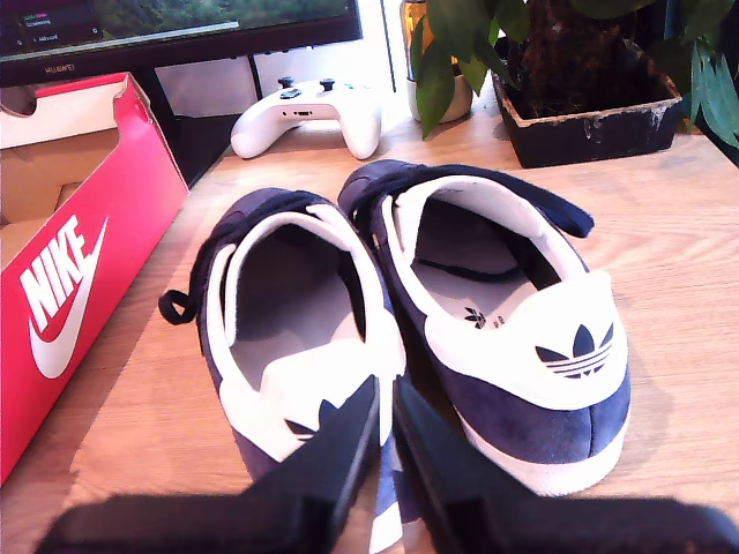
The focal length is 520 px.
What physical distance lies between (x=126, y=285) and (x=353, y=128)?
9.38 inches

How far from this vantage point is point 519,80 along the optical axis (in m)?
0.466

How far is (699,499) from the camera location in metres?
0.208

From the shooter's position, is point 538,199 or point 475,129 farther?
point 475,129

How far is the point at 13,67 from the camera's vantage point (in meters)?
0.479

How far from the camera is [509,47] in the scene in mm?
453

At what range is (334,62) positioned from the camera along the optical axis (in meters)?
0.583

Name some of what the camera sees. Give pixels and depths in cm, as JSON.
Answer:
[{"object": "white game controller", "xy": [307, 115], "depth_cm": 52.0}, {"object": "dark plant pot", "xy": [589, 115], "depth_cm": 39.4}, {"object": "shoebox", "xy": [69, 287], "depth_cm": 31.4}]

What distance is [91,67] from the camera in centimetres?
46.4

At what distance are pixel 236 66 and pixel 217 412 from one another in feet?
1.475

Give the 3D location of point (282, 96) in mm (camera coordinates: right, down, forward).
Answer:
(-96, -184, 537)

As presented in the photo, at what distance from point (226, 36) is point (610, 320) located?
1.256 ft

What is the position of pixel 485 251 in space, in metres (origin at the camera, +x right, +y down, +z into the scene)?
(0.062, -0.015, 0.297)

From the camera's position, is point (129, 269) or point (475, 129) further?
point (475, 129)

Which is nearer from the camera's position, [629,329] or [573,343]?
[573,343]

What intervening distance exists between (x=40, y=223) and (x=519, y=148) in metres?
0.447

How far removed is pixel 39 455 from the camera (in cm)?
28.2

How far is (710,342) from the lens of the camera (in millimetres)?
265
